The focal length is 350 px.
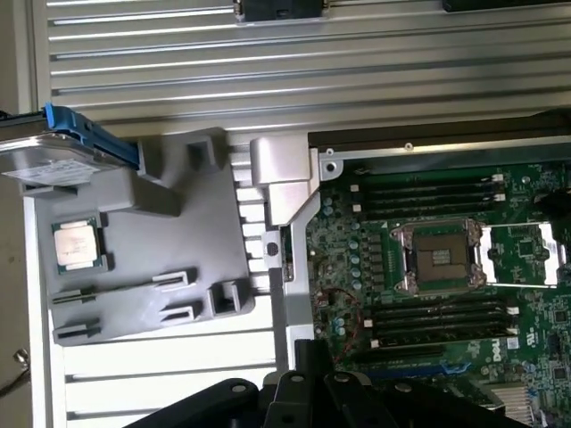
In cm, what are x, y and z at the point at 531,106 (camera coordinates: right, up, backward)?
(28.0, 12.7, -39.5)

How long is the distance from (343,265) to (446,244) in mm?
111

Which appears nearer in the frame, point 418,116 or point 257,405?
point 257,405

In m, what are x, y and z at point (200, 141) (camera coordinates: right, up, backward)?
(-0.084, 0.076, -0.348)

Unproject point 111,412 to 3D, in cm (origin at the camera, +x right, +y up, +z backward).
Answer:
(-18.9, -21.2, -37.9)

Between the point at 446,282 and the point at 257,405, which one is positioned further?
the point at 446,282

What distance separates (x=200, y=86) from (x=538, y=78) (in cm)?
38.5

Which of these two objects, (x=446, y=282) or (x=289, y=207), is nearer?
(x=289, y=207)

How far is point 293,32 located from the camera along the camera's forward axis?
395 mm

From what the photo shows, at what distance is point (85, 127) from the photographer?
0.255 metres

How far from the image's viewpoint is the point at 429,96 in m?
0.394

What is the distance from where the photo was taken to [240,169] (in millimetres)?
390

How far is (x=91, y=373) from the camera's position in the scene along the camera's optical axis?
381 mm

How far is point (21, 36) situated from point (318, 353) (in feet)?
1.587

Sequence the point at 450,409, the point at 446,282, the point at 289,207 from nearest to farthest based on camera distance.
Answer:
the point at 450,409, the point at 289,207, the point at 446,282

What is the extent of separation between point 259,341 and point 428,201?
235 mm

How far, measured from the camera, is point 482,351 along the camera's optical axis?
36.5cm

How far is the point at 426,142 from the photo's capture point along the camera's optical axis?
220 mm

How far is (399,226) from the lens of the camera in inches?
14.44

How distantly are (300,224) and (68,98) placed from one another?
0.335 m

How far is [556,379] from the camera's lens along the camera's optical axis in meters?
0.364

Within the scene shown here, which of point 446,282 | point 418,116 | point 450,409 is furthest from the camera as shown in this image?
point 418,116

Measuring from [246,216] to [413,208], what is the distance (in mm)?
178
